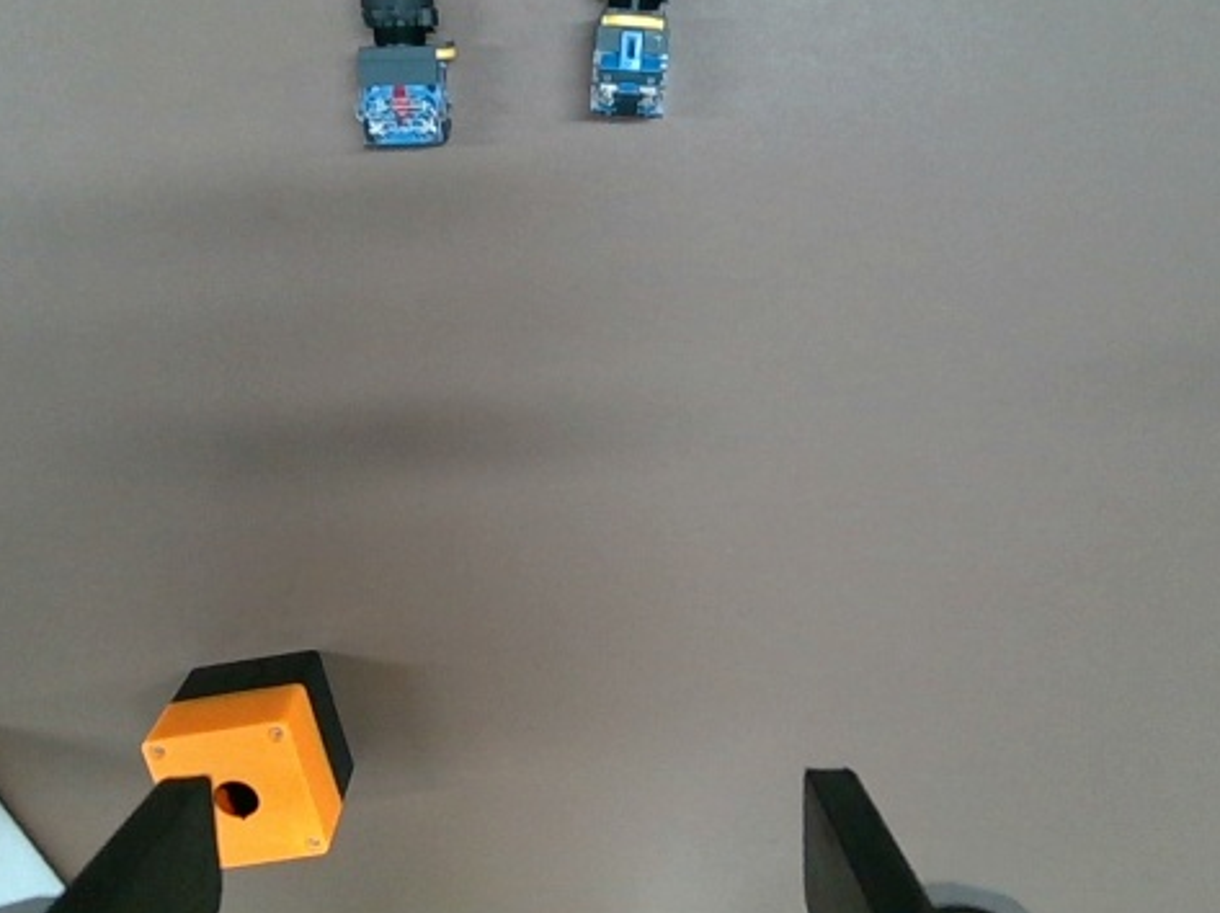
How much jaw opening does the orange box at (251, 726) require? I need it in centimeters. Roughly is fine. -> 9 centimeters
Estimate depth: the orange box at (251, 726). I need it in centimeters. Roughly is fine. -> 46 centimeters
